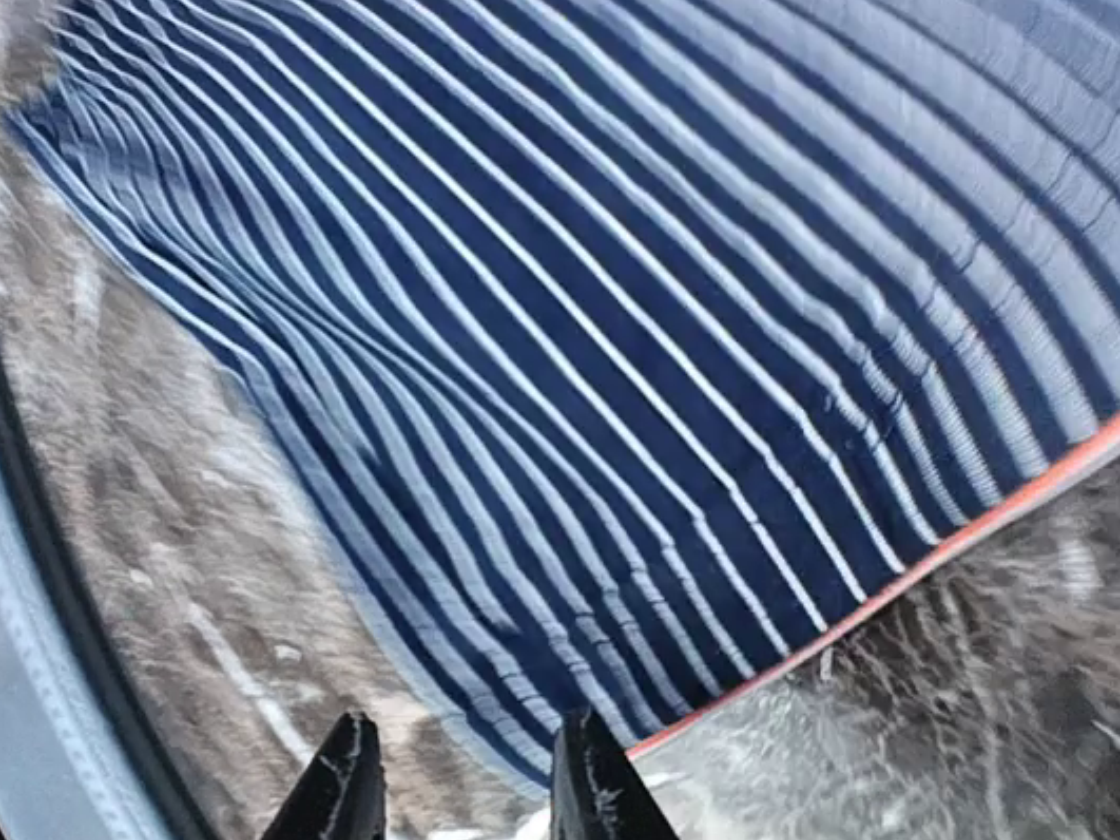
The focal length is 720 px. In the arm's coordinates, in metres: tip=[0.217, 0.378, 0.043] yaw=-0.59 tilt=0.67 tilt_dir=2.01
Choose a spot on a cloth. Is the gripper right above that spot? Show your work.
Cloth: pixel (654, 260)
Going straight down, the gripper lands at: (571, 683)
Error right in the image ≈ 0.014 m
Error up in the image ≈ 0.072 m
Image right, in the arm's axes = (cos(yaw), sin(yaw)) = (cos(-0.59), sin(-0.59)) = (0.831, -0.556)
Image up, in the arm's axes = (-sin(yaw), cos(yaw)) = (0.556, 0.831)
Move = error right × image right + error up × image up = 0.014 × (0.831, -0.556) + 0.072 × (0.556, 0.831) = (0.052, 0.052) m
Target = tip + move = (0.217, 0.378) + (0.052, 0.052) = (0.269, 0.430) m
Length of the move = √(0.052² + 0.052²) = 0.074 m
Lined up (within 0.02 m)? 0.074 ≥ 0.02, so no
